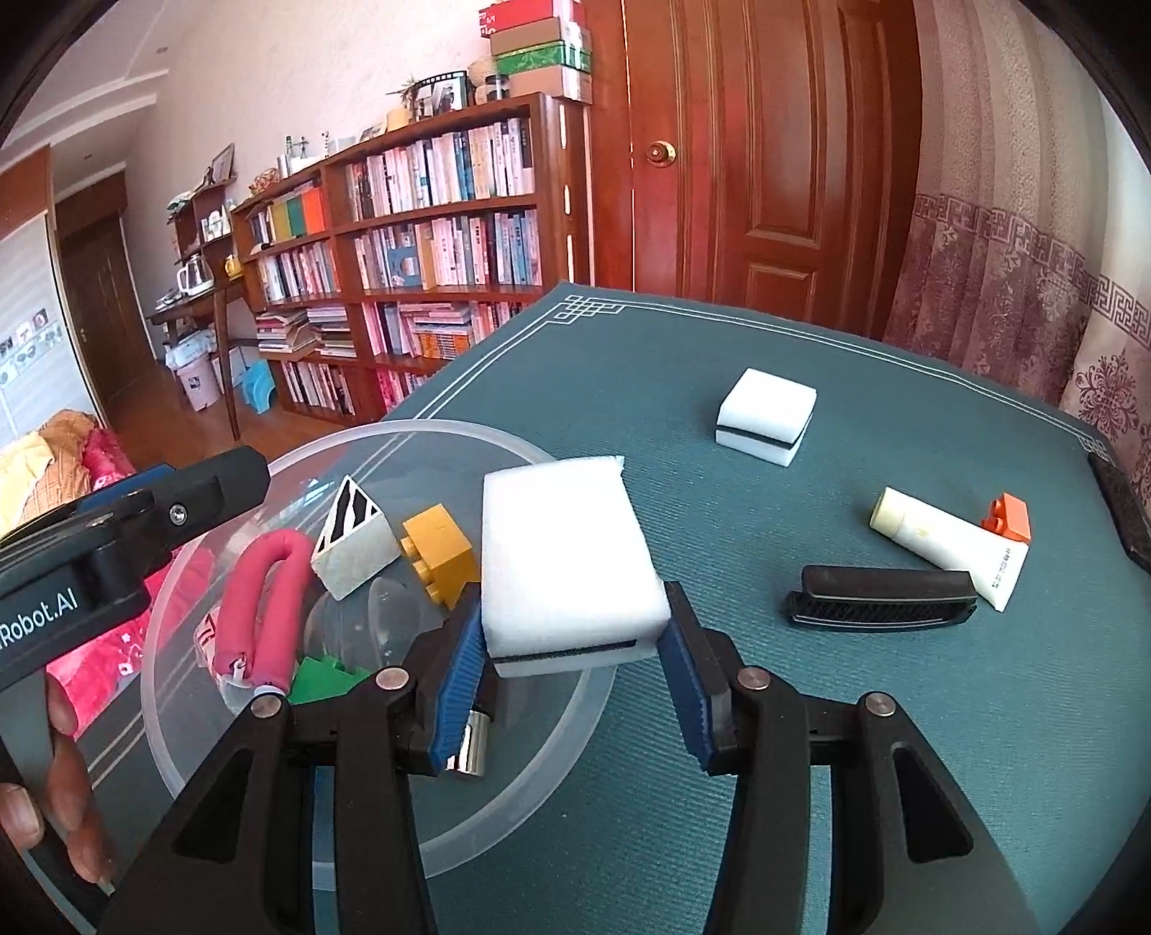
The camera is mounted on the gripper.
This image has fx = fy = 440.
**Question:** Would the cream tube near (x=941, y=544) need a longer hook than the white sponge near (x=573, y=592) to pull it in to the camera?
**Answer:** yes

**Question:** To make space for a caption beside the cream tube near (x=941, y=544), away from the white sponge near (x=573, y=592), should the image be padded on the right or left edge?
**Answer:** right

**Question:** If a scanner read the photo column by column starting from the right, which would it reach first: the cream tube near (x=941, y=544) or the white sponge near (x=573, y=592)?
**Answer:** the cream tube

